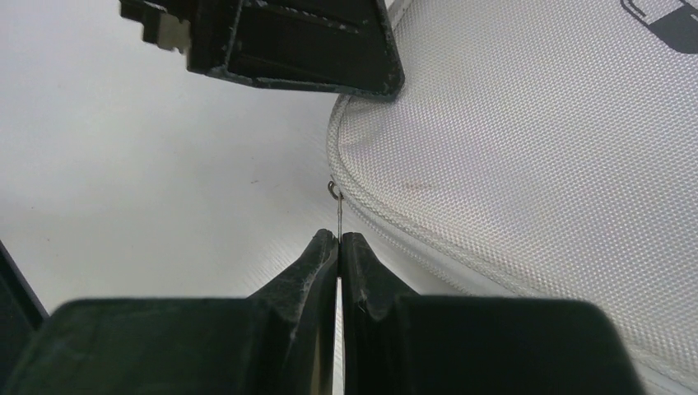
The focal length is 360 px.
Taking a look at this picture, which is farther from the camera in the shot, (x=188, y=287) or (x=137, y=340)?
(x=188, y=287)

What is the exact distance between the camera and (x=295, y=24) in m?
0.117

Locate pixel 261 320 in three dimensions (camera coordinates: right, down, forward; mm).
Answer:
(-9, 13, 38)

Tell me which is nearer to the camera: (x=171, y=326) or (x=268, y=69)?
(x=171, y=326)

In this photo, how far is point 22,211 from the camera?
31.2 centimetres

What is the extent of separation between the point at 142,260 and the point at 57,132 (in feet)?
0.528

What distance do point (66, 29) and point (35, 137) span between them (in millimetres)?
113

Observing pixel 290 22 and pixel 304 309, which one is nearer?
pixel 304 309

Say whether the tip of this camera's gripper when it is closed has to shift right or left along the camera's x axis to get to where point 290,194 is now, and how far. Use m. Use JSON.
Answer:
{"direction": "left", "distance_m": 0.038}

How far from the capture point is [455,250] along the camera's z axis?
5.14 inches

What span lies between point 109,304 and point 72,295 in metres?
0.329

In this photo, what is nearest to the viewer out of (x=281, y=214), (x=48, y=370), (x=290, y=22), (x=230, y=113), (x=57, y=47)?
(x=48, y=370)

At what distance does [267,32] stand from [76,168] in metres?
0.287

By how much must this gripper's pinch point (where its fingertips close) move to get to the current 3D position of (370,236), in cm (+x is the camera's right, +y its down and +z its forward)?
(1.7, 0.6, 8.4)

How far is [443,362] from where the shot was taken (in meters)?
0.030

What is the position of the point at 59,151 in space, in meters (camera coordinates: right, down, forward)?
(-0.263, -0.046, 0.313)

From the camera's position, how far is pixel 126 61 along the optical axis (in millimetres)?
313

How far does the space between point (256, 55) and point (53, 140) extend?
0.314m

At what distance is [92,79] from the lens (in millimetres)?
319

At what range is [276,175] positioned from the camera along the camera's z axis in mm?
258

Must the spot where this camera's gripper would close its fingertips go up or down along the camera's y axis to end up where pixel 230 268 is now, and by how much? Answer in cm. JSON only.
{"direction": "down", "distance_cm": 3.1}

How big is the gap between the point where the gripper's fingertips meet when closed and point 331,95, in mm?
146

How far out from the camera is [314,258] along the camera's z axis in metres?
0.107

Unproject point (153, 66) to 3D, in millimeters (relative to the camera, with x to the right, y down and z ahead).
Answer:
(-171, -118, 304)

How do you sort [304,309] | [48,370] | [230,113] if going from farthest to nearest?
[230,113] → [304,309] → [48,370]

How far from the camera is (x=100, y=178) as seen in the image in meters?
0.297

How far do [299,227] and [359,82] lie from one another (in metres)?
0.133
